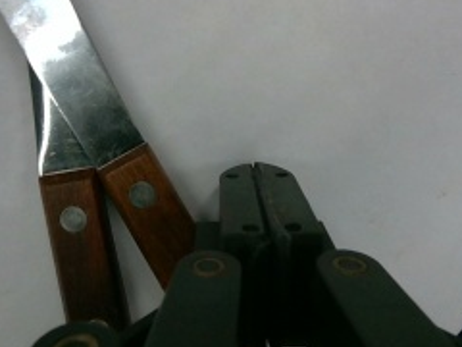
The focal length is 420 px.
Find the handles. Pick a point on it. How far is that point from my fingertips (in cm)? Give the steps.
Where the fingertips would meet: at (257, 194), depth ≈ 11.2 cm
Handles: at (143, 211), depth ≈ 9.6 cm
Ahead = object depth − fingertip depth = 9.6 − 11.2 = -1.6 cm
Right of the fingertips ≈ -2.8 cm
Down from the fingertips ≈ 0.3 cm
Total distance = √(ahead² + right² + down²) = √((-1.6)² + (-2.8)² + 0.3²) = 3.2 cm
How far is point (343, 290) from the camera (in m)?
0.061
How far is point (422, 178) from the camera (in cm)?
11.6
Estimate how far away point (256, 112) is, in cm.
10.7
